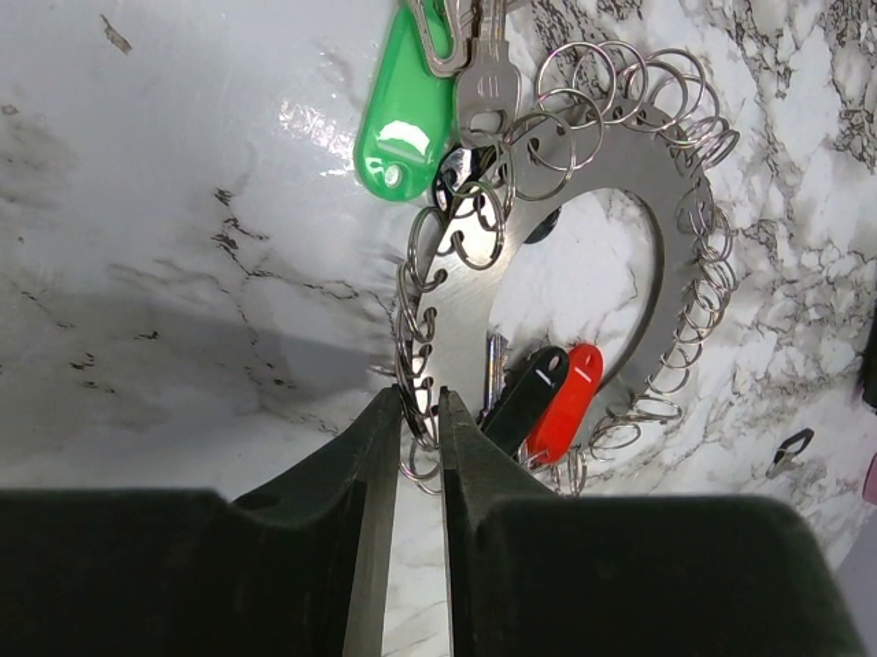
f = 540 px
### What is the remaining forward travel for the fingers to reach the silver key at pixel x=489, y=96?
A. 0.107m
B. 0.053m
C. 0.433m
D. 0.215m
B

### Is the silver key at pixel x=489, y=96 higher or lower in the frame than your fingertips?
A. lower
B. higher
B

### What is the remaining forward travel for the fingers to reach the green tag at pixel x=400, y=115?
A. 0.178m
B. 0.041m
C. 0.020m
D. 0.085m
B

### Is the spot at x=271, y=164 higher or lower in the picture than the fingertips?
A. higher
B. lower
A

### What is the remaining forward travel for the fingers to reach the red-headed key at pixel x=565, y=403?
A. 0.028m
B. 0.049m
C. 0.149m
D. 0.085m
A

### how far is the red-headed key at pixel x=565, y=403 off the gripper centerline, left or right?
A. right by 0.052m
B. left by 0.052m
A

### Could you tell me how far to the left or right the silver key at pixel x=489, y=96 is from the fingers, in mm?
right by 19mm

